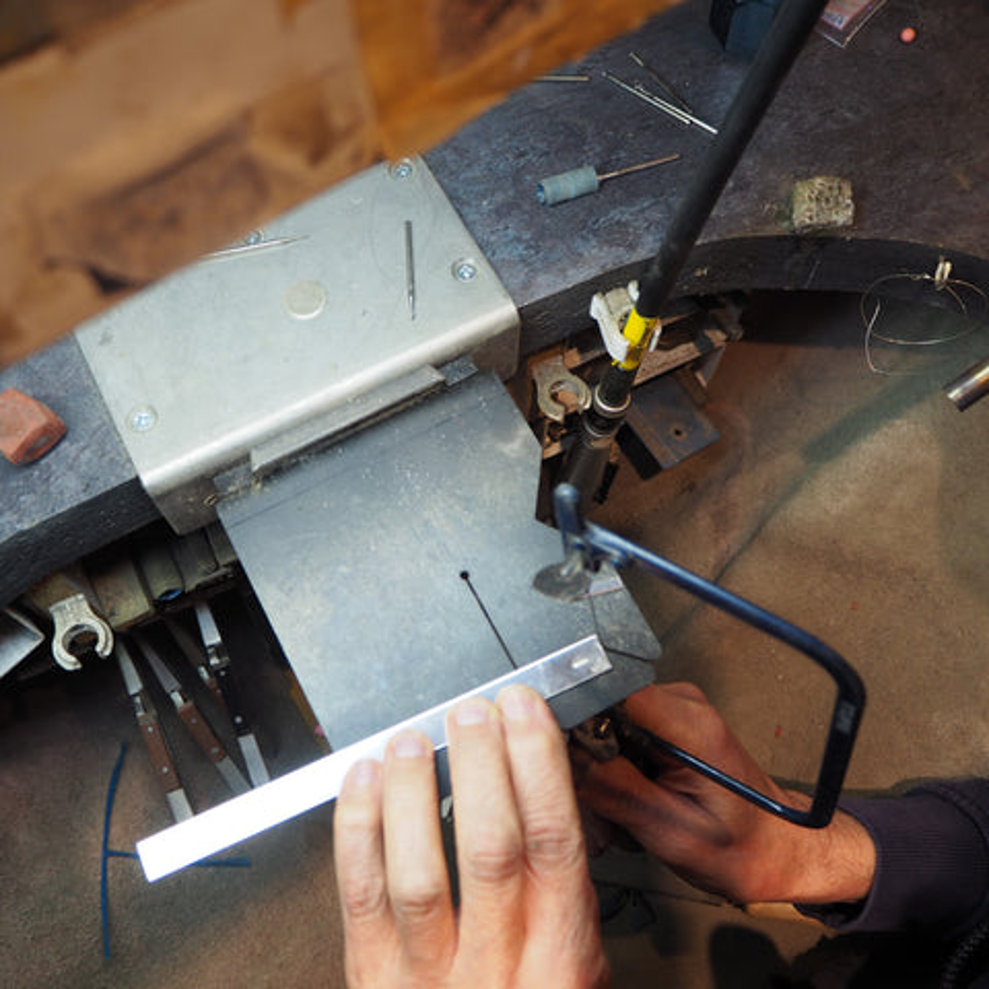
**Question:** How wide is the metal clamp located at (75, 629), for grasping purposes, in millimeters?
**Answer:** 31 mm

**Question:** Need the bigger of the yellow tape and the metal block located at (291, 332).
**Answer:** the metal block

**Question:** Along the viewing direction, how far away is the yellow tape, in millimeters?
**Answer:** 553 mm

